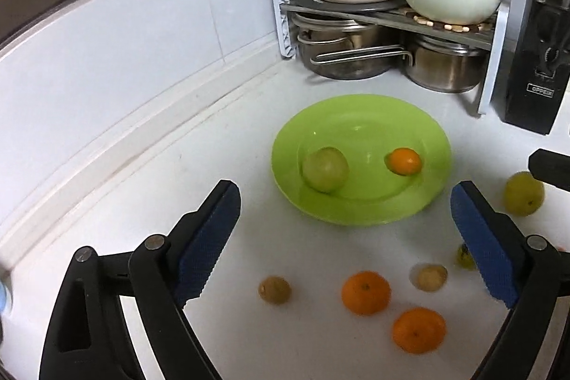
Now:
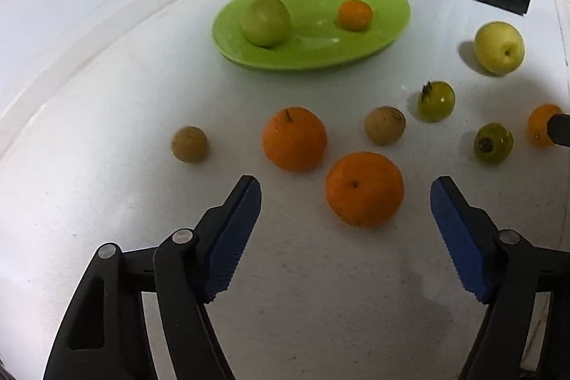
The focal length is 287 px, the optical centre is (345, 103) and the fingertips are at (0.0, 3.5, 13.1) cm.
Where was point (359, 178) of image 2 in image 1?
[418, 330]
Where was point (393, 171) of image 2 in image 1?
[440, 321]
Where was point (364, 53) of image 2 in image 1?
[415, 211]
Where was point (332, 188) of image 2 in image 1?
[399, 336]
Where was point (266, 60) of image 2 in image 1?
[330, 215]
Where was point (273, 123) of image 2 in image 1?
[350, 285]
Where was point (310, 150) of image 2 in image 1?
[380, 306]
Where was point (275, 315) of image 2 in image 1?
out of view
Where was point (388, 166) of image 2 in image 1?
[437, 319]
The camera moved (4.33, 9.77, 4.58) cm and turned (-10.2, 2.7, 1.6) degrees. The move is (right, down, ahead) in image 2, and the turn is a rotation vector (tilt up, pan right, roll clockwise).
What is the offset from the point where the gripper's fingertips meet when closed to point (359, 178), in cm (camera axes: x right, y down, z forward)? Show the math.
Match in image 1: (418, 330)
Lens distortion: too large to triangulate
Depth ≈ 14.1 cm
Right of the camera = (x - centre x) * depth / focal length = (359 - 345) * 14.1 / 287 = 0.7 cm
Down from the camera = (y - centre y) * depth / focal length = (178 - 103) * 14.1 / 287 = 3.7 cm
Offset = (right, down, depth) - fingertips = (0.7, 3.7, 14.1) - (0.0, 3.5, 13.1) = (0.7, 0.2, 1.0) cm
Would closing now pinch that exact spot? maybe
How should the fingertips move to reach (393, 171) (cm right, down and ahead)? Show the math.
Match in image 1: (440, 321)
Lens distortion: too large to triangulate
Depth ≈ 14.8 cm
Right of the camera = (x - centre x) * depth / focal length = (393 - 345) * 14.8 / 287 = 2.5 cm
Down from the camera = (y - centre y) * depth / focal length = (171 - 103) * 14.8 / 287 = 3.5 cm
Offset = (right, down, depth) - fingertips = (2.5, 3.5, 14.8) - (0.0, 3.5, 13.1) = (2.5, 0.0, 1.7) cm
Would closing now pinch that exact spot? no
